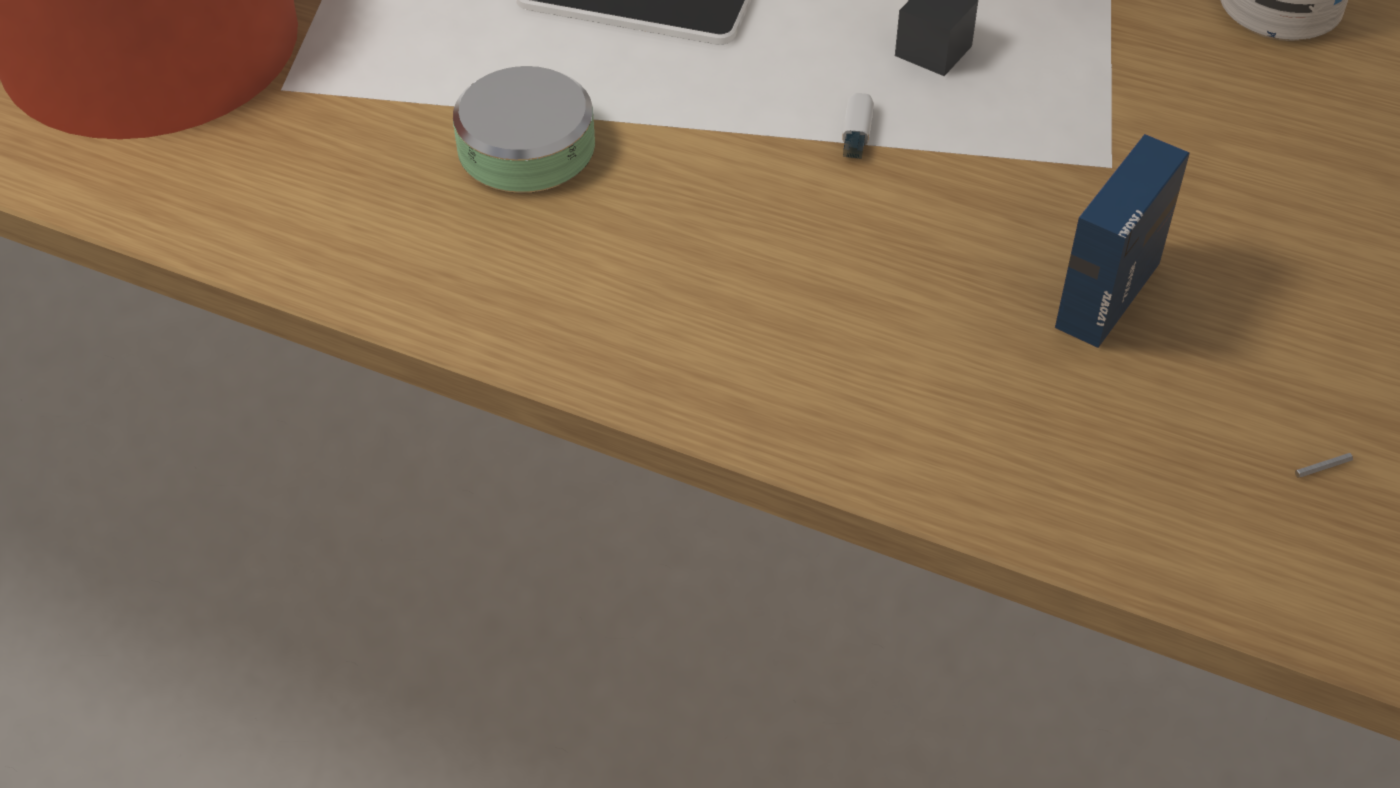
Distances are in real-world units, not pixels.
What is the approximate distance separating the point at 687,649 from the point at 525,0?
721mm

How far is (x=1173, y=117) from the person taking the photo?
3.693ft

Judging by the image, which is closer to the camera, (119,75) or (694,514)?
(119,75)

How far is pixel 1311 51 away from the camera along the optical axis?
1167mm

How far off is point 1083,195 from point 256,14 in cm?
52.1

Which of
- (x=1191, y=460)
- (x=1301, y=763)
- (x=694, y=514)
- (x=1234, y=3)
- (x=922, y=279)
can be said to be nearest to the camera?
(x=1191, y=460)

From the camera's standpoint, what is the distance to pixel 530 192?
3.546ft

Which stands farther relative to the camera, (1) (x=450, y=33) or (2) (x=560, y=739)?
(2) (x=560, y=739)

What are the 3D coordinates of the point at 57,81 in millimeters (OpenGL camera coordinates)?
(-390, 190, -1085)

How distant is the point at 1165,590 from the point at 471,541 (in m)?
0.998

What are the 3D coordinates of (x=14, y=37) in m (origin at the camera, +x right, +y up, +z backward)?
(-0.410, 0.213, -1.068)

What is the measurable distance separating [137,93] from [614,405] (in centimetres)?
37.1

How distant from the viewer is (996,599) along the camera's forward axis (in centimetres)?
173.2

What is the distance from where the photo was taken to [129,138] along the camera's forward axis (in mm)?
1117

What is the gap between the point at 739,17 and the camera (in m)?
1.180

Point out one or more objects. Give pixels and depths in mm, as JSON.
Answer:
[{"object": "plug", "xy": [857, 124], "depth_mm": 1103}, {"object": "can", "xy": [524, 129], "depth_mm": 1068}]

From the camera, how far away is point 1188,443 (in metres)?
0.956

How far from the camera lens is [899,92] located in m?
1.142
